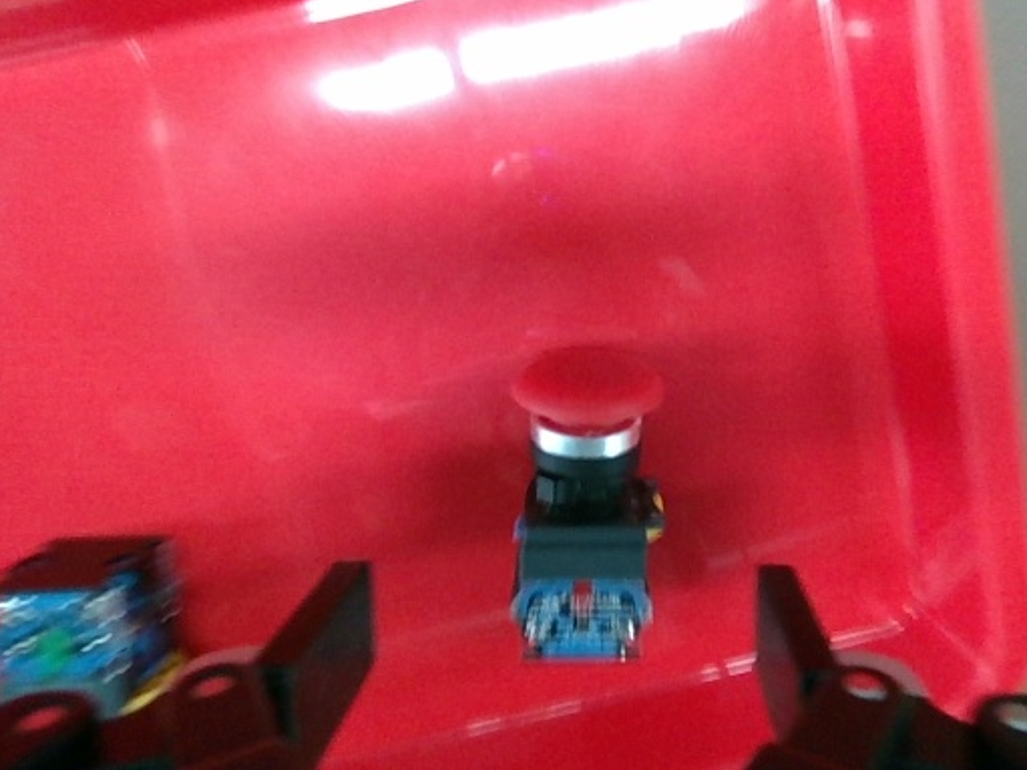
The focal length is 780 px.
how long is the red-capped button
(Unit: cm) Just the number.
4.1
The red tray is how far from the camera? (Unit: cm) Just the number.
20.2
